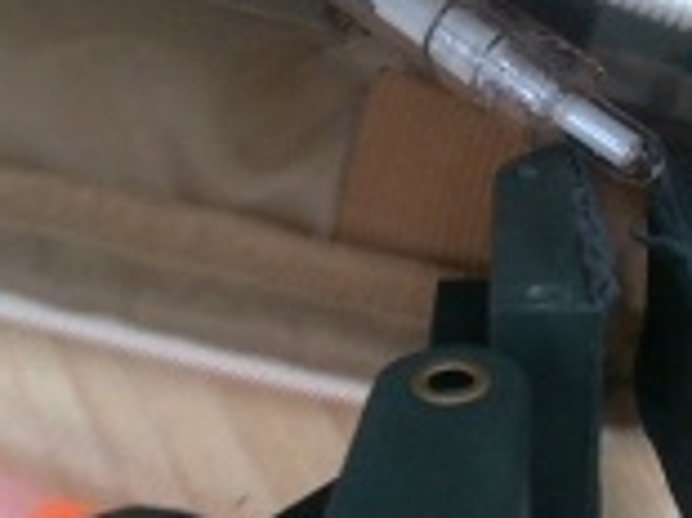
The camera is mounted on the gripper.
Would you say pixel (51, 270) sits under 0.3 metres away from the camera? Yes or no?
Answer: Yes.
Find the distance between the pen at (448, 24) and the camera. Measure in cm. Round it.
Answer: About 9 centimetres.
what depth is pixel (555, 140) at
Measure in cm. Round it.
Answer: About 9 centimetres.
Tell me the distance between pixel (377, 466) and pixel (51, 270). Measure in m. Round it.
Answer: About 0.08 metres.
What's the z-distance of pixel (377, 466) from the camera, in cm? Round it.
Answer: About 6 centimetres.
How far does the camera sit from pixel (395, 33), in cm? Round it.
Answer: About 10 centimetres.
